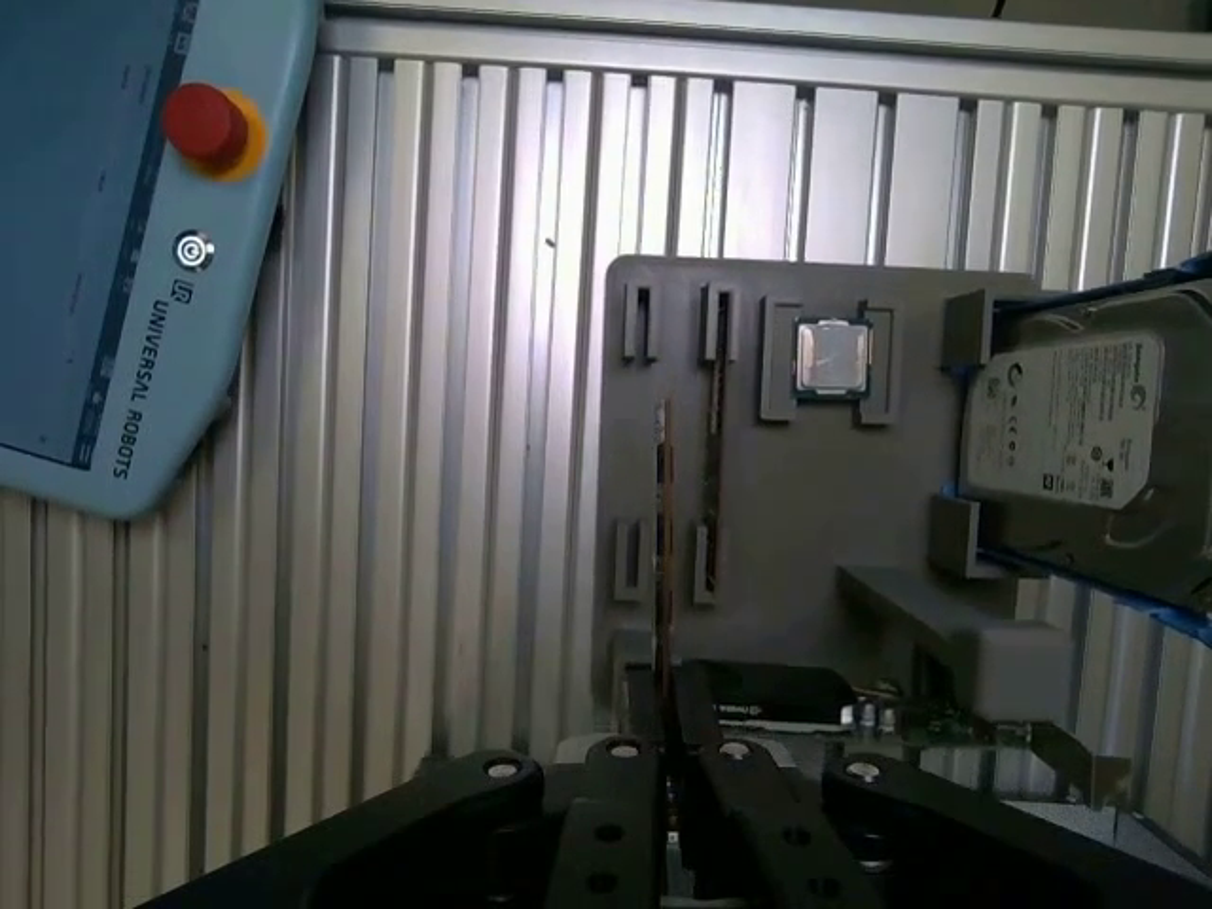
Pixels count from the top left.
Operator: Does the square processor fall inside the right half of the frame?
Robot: yes
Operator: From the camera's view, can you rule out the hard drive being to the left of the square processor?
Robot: yes
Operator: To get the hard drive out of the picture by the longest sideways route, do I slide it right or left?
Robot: left
